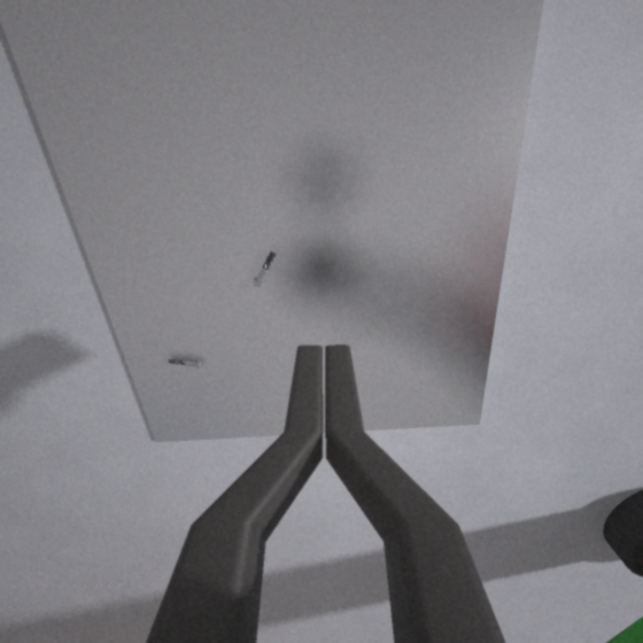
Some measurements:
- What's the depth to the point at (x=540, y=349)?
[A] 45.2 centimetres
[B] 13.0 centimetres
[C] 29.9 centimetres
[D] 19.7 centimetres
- D
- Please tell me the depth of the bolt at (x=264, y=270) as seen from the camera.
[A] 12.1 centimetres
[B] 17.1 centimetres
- B
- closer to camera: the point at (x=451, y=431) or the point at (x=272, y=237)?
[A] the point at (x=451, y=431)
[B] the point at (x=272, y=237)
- B
